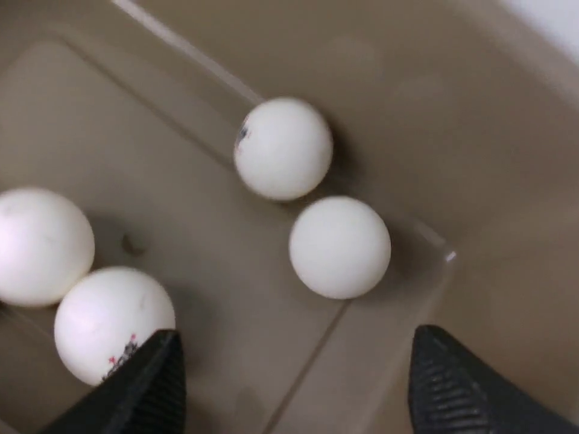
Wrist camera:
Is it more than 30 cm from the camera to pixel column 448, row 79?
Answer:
No
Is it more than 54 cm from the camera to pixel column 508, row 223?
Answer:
No
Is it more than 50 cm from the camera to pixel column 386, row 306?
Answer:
No
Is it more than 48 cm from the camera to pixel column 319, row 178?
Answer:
No
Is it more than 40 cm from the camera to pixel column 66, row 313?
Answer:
No
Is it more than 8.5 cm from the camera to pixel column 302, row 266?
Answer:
Yes
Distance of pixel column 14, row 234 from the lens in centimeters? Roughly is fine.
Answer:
16 cm
